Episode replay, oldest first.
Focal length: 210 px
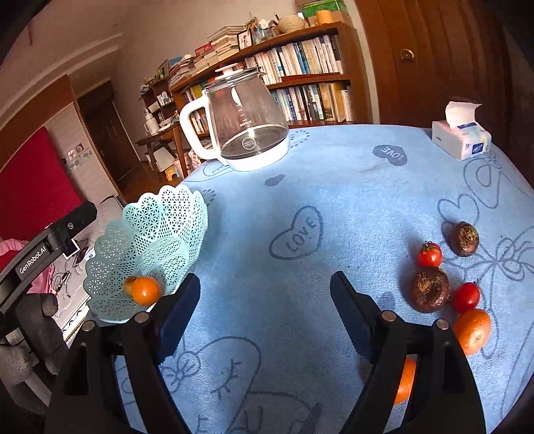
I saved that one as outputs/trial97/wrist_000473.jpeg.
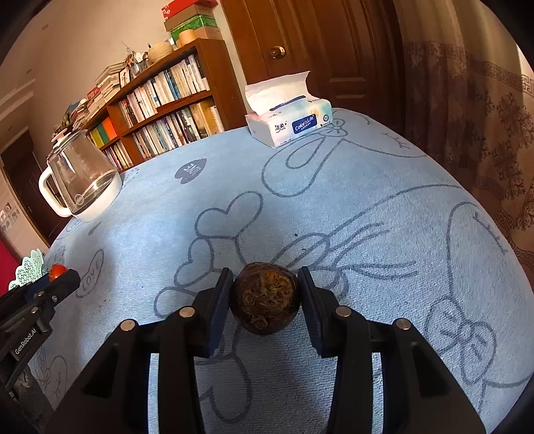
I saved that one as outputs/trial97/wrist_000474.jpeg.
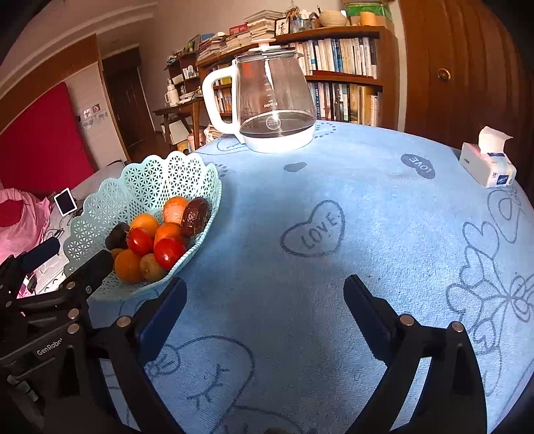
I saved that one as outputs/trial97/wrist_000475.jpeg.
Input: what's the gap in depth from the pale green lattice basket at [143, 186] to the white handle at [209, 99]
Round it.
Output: 6cm
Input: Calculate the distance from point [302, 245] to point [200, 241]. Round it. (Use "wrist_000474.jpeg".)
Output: 10cm
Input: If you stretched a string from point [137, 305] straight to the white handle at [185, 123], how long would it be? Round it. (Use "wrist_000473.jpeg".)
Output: 33cm
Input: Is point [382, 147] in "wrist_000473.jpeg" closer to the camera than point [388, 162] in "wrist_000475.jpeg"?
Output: No
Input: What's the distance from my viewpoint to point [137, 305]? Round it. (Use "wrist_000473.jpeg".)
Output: 21cm
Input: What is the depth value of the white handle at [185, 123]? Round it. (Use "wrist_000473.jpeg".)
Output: 35cm
